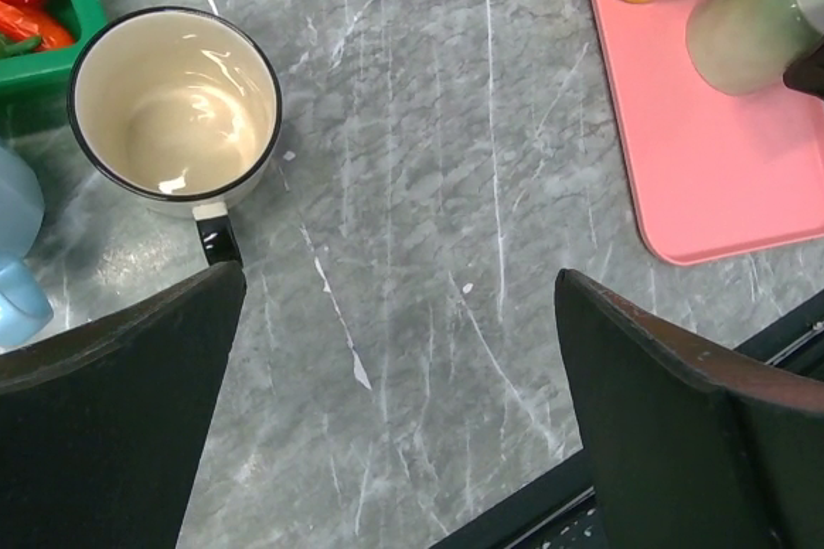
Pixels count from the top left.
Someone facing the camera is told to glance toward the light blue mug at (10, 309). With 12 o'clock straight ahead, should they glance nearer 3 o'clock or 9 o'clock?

3 o'clock.

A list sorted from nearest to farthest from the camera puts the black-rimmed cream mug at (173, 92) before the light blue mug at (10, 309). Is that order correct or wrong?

Wrong.

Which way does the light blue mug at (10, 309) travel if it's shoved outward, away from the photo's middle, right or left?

Left.

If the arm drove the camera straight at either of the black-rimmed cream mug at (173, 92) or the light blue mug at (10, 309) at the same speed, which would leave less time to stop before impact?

The light blue mug.

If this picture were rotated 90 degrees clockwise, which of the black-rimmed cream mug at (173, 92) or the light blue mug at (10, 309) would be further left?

The light blue mug.

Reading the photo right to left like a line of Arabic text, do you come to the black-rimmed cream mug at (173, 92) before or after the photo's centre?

After.

